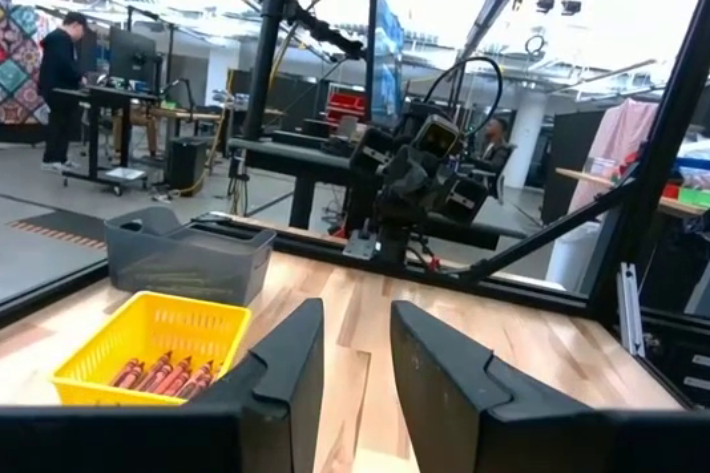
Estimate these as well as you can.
### After going 68 centimeters forward, am I still short of the yellow plastic bin near (161, 323)?
[a] No [b] Yes
a

### Give the two-axis move, ignoring depth, that centers the gripper on the yellow plastic bin near (161, 323).
[a] right: 16.8 centimeters; up: 16.4 centimeters [b] left: 16.8 centimeters; down: 16.4 centimeters [c] left: 16.8 centimeters; up: 16.4 centimeters [d] right: 16.8 centimeters; down: 16.4 centimeters
b

### Teleop check — nudging the hand 20 centimeters forward, would it still be short of the grey bin near (173, 259)?
[a] Yes [b] No
a

### how far left-right is the grey bin near (173, 259) relative to the hand
[a] right: 18.5 centimeters [b] left: 18.5 centimeters
b

